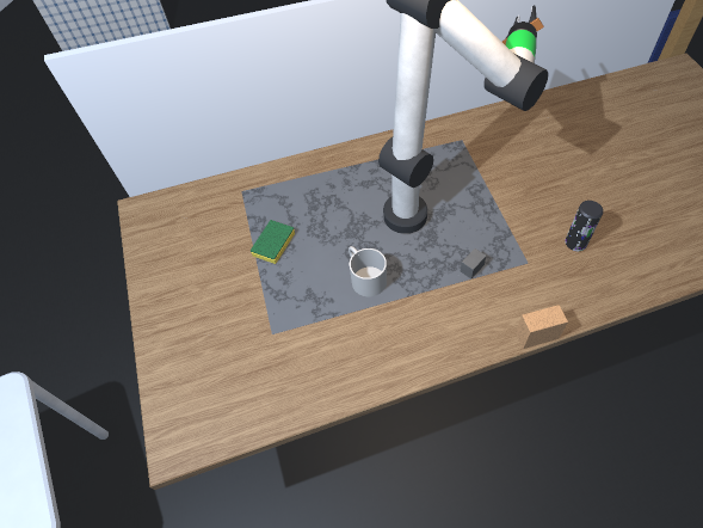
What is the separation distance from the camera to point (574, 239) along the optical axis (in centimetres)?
124.7

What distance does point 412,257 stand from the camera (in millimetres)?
1305

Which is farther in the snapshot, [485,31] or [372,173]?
[372,173]

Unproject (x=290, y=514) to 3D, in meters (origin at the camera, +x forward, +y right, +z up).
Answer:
(1.589, -0.171, -0.715)

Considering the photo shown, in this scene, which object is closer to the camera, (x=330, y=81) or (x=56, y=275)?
(x=330, y=81)

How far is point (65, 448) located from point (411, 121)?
146.0 cm

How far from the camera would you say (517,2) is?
4.928 ft

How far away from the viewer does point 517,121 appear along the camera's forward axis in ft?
5.039

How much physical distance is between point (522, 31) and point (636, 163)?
565 millimetres

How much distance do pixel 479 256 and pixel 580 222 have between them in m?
0.238

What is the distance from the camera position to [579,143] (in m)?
1.472

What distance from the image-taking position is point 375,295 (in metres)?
1.254

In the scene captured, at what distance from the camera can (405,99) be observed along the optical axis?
1049 millimetres

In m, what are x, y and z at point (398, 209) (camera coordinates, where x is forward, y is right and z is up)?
(1.309, 0.112, 0.130)

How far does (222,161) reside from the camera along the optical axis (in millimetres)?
1655

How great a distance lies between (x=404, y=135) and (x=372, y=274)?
1.098 ft

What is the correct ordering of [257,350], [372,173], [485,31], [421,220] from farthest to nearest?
1. [372,173]
2. [421,220]
3. [257,350]
4. [485,31]
